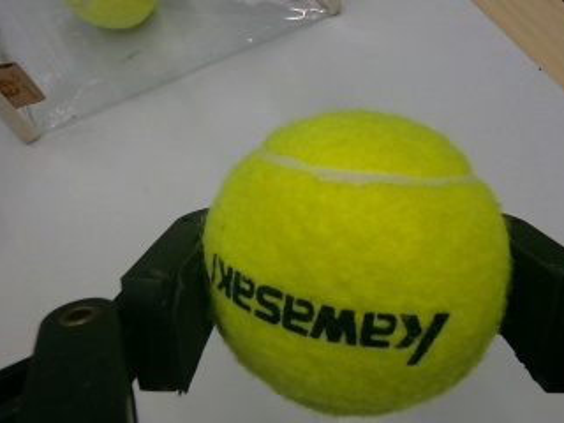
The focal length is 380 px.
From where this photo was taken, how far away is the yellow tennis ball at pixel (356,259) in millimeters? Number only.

61

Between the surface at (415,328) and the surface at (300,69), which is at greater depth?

surface at (300,69)

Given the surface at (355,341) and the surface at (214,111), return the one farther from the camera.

surface at (214,111)

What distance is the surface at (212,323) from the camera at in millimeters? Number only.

89

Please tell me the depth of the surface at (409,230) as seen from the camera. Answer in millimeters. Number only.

62

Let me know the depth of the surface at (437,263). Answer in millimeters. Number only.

62

